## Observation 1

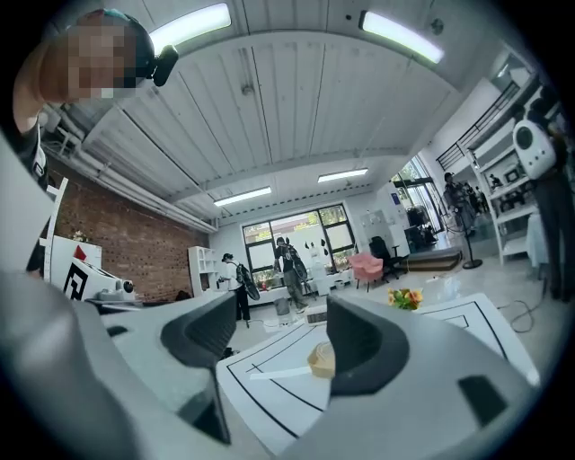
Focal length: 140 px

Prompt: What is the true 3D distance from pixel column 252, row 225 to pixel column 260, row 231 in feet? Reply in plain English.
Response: Estimated: 1.0 feet.

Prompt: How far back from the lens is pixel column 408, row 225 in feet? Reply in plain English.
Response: Its depth is about 11.0 feet.

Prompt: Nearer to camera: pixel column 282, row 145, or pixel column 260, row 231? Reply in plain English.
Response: Going with pixel column 282, row 145.

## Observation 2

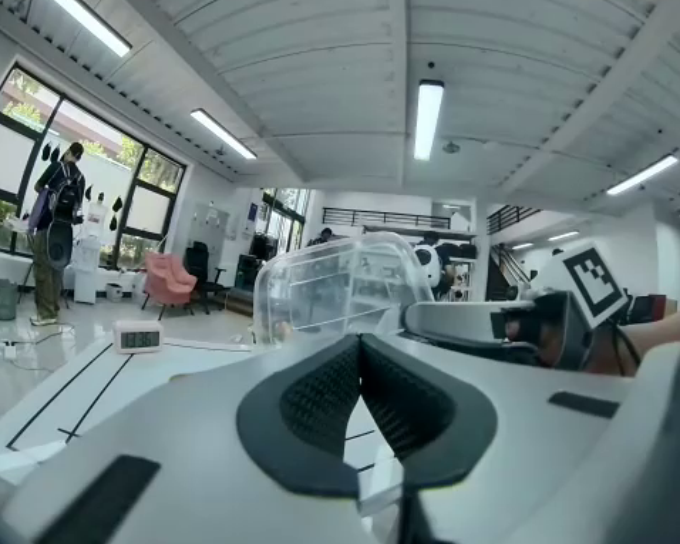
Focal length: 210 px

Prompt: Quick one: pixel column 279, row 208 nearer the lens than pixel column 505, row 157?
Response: no

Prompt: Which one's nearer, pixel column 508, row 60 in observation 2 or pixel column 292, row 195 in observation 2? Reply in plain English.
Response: Pixel column 508, row 60 in observation 2 sits closer.

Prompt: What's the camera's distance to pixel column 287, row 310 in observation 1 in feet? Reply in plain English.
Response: Close to 8.9 feet.

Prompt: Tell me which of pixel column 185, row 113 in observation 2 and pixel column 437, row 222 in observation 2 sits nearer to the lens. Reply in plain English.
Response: Pixel column 185, row 113 in observation 2 is closer.

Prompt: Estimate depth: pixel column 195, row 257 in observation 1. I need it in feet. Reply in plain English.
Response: About 9.8 feet from the camera.

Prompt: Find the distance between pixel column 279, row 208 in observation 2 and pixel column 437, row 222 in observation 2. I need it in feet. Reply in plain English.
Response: Straight line: 10.5 feet.

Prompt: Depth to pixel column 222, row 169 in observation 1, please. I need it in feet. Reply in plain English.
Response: Roughly 7.3 feet from the viewpoint.

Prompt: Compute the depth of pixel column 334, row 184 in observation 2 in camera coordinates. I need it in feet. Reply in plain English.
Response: 12.2 feet or so.

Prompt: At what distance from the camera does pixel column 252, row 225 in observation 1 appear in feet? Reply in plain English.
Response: Estimated at 13.2 feet.

